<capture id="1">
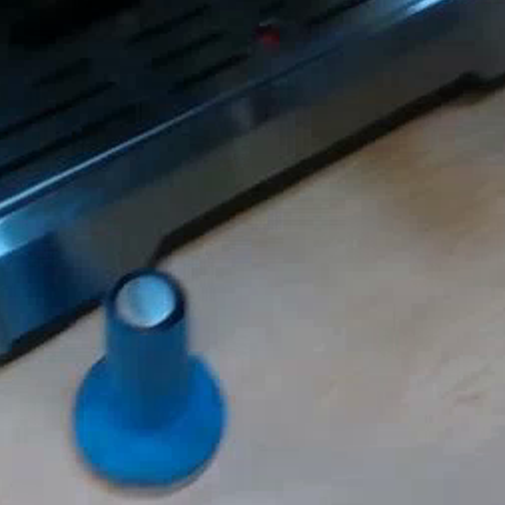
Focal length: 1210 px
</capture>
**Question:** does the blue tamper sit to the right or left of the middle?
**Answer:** left

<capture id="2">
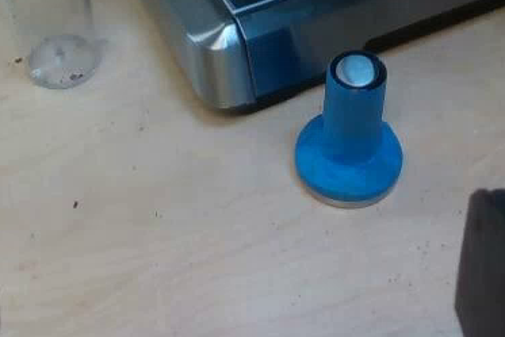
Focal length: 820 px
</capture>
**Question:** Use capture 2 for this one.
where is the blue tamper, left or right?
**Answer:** right

